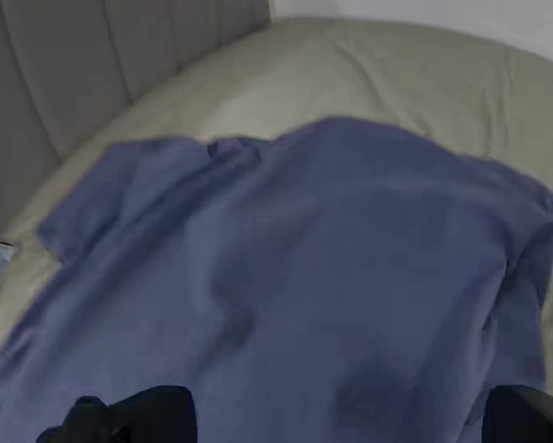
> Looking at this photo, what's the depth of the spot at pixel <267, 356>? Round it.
About 16 cm.
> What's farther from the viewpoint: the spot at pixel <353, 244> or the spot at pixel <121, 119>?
The spot at pixel <121, 119>.
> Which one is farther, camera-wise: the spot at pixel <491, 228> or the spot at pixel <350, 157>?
The spot at pixel <350, 157>.
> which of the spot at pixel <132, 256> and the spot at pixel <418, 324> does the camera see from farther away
The spot at pixel <132, 256>.
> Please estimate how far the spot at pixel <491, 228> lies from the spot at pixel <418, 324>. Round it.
About 9 cm.
